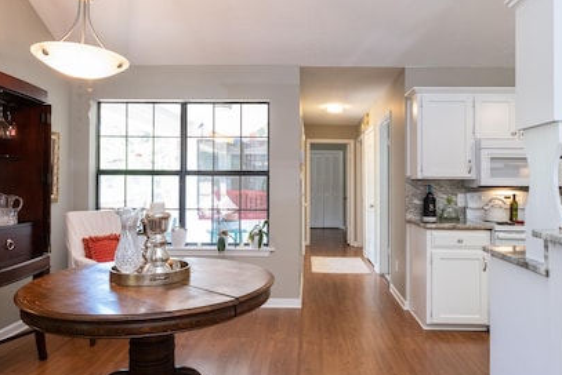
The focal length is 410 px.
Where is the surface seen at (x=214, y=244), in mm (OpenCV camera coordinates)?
(-696, 594, 4164)

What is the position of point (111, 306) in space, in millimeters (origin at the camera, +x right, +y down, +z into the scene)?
(-608, 427, 1394)

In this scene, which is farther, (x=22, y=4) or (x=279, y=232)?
(x=279, y=232)

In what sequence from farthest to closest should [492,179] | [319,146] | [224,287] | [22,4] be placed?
[319,146], [492,179], [22,4], [224,287]

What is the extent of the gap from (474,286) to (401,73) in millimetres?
2190

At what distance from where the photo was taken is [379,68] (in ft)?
13.9

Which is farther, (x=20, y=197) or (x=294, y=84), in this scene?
(x=294, y=84)

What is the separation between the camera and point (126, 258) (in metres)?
1.86

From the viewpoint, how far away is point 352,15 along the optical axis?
352 centimetres

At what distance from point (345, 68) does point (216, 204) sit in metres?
1.91

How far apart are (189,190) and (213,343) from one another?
5.68 feet

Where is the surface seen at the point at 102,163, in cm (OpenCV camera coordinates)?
(-186, -25, 410)

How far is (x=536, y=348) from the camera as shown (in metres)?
1.75

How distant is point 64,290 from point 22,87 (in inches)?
56.2

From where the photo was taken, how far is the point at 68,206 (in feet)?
12.6

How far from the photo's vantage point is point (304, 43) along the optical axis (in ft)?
12.6

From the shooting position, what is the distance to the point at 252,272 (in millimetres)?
2004

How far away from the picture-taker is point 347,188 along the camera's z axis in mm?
8904

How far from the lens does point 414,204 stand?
4.22 meters

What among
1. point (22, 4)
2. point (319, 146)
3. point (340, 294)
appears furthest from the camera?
point (319, 146)

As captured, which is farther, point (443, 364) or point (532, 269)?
point (443, 364)

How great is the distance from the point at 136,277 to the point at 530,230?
1.69m

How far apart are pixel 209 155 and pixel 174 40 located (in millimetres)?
1148
